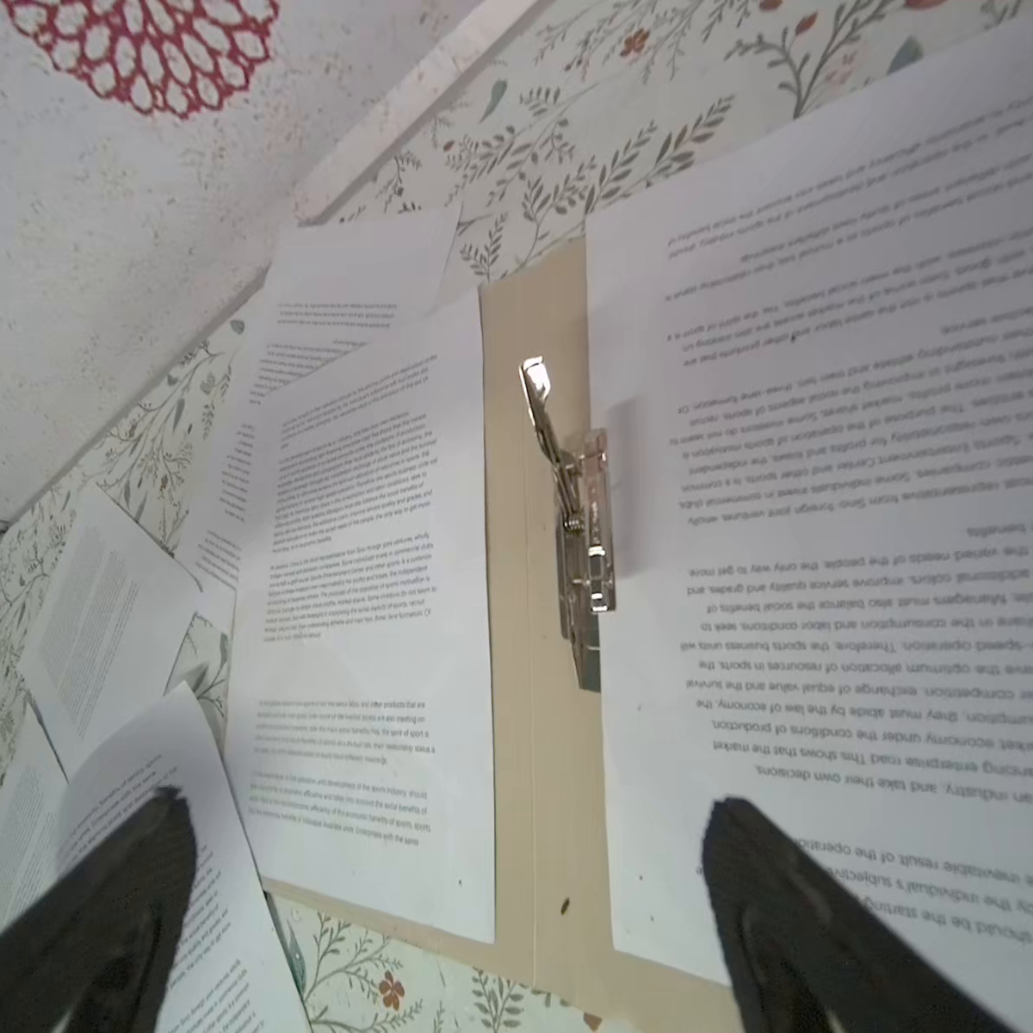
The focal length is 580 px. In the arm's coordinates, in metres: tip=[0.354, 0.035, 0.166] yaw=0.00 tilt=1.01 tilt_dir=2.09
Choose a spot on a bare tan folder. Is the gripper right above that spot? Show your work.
Bare tan folder: pixel (551, 949)
Where the gripper would land: (703, 777)
Gap right in the picture ≈ -0.067 m
Gap up in the picture ≈ -0.059 m
Picture right, in the arm's axes = (cos(yaw), sin(yaw)) = (cos(0.00), sin(0.00)) = (1.000, 0.000)
Picture up, in the arm's axes = (-sin(yaw), cos(yaw)) = (0.000, 1.000)
Move = gap right * picture right + gap up * picture up = -0.067 * (1.000, 0.000) + (-0.059) * (0.000, 1.000) = (-0.067, -0.059) m
New position = tip + move = (0.354, 0.035) + (-0.067, -0.059) = (0.287, -0.024) m
Distance to move = sqrt((-0.067)^2 + (-0.059)^2) = 0.089 m
Lined up (within 0.02 m)? 0.089 >= 0.02, so no
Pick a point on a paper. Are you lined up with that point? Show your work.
Paper: pixel (361, 658)
Where the gripper would land: (703, 777)
Gap right in the picture ≈ -0.175 m
Gap up in the picture ≈ 0.052 m
Picture right, in the arm's axes = (cos(yaw), sin(yaw)) = (cos(0.00), sin(0.00)) = (1.000, 0.000)
Picture up, in the arm's axes = (-sin(yaw), cos(yaw)) = (0.000, 1.000)
Move = gap right * picture right + gap up * picture up = -0.175 * (1.000, 0.000) + 0.052 * (0.000, 1.000) = (-0.175, 0.052) m
New position = tip + move = (0.354, 0.035) + (-0.175, 0.052) = (0.179, 0.087) m
Distance to move = sqrt((-0.175)^2 + 0.052^2) = 0.183 m
Lined up (within 0.02 m)? 0.183 >= 0.02, so no
